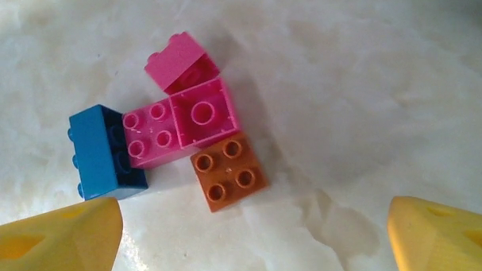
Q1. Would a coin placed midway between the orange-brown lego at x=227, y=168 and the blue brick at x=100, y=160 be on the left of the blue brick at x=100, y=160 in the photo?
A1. no

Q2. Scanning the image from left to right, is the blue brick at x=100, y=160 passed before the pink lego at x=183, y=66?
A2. yes

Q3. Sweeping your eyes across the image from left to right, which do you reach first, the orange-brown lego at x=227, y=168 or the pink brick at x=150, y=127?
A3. the pink brick

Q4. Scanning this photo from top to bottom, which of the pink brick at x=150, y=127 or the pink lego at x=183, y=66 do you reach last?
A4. the pink brick

